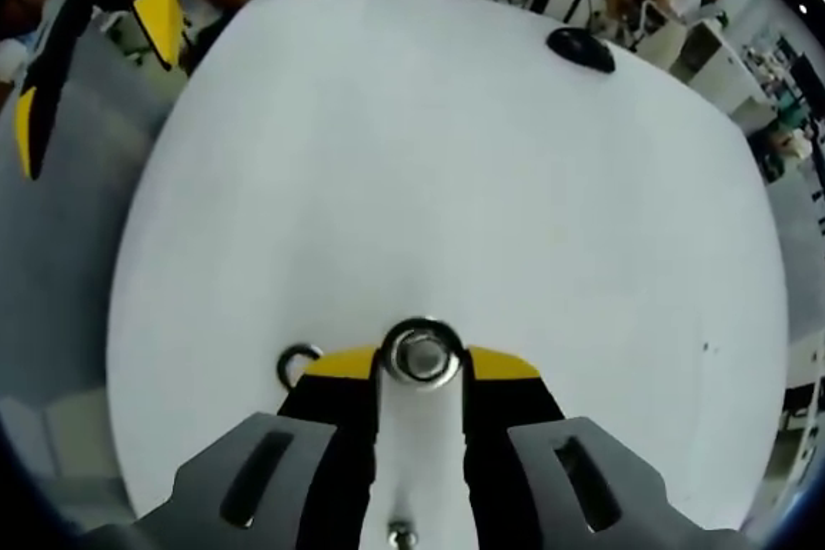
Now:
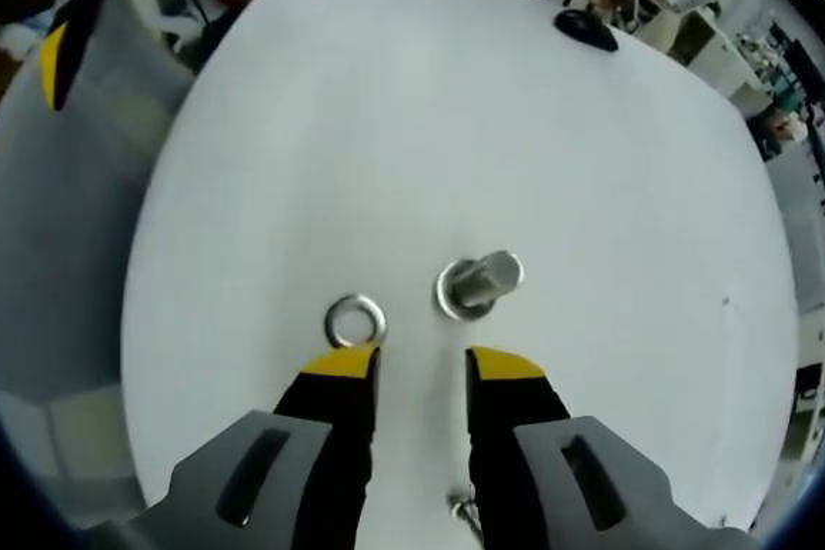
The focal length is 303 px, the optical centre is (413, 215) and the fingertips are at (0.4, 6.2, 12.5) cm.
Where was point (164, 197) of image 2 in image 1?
[149, 217]
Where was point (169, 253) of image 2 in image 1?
[152, 274]
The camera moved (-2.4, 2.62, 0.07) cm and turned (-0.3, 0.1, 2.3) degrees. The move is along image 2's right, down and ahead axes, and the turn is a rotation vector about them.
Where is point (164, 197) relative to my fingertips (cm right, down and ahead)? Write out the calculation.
In image 1: (149, 217)
Lens distortion: too large to triangulate
Depth ≈ 17.6 cm
Right of the camera ≈ -19.3 cm
Down from the camera ≈ -1.4 cm
Offset = (right, down, depth) − fingertips = (-19.3, -1.4, 17.6) − (0.4, 6.2, 12.5) = (-19.7, -7.6, 5.1) cm
Between the fingers? no
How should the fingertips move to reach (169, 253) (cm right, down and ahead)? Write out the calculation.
In image 1: (152, 274)
Lens distortion: too large to triangulate
Depth ≈ 16.2 cm
Right of the camera ≈ -17.4 cm
Down from the camera ≈ 2.7 cm
Offset = (right, down, depth) − fingertips = (-17.4, 2.7, 16.2) − (0.4, 6.2, 12.5) = (-17.8, -3.5, 3.7) cm
Between the fingers? no
